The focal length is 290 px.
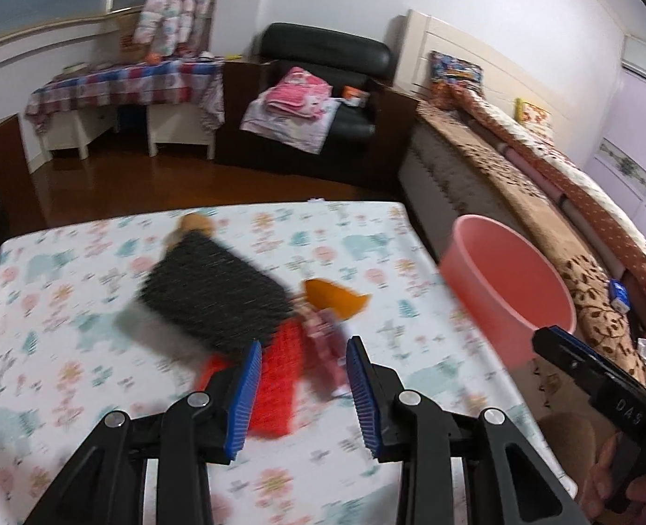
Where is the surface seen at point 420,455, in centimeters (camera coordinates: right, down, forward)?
(2.4, 4.5, 5.4)

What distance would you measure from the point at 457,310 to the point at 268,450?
22.1 centimetres

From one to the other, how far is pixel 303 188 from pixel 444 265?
3.519 feet

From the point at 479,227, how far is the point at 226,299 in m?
0.369

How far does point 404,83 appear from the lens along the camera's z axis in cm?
152.8

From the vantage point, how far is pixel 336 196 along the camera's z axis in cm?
131.2

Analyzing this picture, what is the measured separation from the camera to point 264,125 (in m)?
1.143

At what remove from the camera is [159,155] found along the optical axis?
1329mm

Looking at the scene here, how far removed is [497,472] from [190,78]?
1.477 metres

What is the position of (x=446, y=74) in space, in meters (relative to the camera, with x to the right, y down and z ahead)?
(0.775, -1.155, 1.372)

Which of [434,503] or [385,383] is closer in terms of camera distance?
[434,503]

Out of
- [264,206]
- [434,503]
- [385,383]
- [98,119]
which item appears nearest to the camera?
[434,503]

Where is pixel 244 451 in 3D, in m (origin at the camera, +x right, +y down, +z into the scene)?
(-0.048, 0.119, 0.147)

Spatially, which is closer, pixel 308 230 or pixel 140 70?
pixel 308 230

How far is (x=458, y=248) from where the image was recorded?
299 mm

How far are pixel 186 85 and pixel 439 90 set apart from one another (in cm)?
136.7

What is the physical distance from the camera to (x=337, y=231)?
32.3 cm

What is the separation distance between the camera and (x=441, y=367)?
22.7cm

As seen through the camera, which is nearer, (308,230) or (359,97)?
(308,230)

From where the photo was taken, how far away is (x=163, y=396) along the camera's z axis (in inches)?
6.18

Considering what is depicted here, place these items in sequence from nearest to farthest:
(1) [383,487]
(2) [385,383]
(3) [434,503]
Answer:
(3) [434,503]
(2) [385,383]
(1) [383,487]

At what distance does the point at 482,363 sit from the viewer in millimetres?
231

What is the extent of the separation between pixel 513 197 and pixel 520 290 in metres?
0.376
